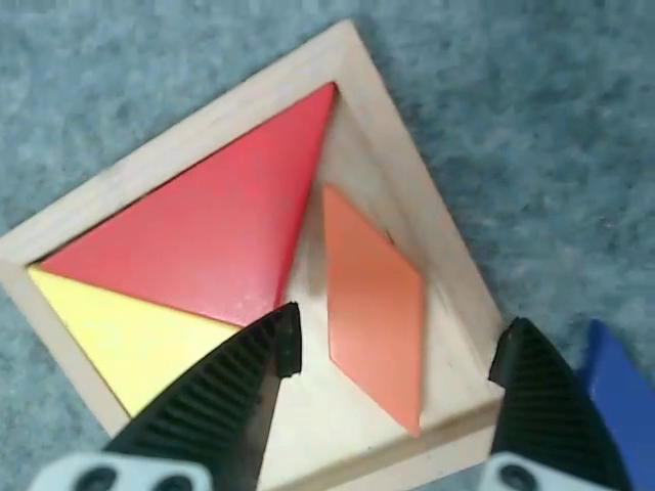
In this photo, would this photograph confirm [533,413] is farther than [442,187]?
No

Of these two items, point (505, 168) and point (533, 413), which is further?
point (505, 168)

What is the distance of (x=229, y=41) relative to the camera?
0.12 meters

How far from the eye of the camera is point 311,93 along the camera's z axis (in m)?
0.12

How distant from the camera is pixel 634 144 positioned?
0.11 m

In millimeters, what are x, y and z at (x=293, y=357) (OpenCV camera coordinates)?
(-7, 29, 116)

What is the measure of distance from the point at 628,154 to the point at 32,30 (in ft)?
0.53

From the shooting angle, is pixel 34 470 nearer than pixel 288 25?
No

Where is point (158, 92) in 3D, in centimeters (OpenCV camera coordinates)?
(-4.5, -4.1, 12.8)

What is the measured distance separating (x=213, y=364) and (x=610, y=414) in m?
0.11

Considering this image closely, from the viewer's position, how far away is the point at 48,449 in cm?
16.8

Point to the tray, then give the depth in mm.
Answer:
[173,157], 130 mm

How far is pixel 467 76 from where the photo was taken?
115 mm

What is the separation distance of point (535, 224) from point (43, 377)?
0.537 ft

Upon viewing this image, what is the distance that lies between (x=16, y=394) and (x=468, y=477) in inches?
6.09

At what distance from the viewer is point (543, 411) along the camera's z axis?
0.09m

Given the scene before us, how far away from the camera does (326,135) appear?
123 millimetres

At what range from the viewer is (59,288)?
0.483 feet
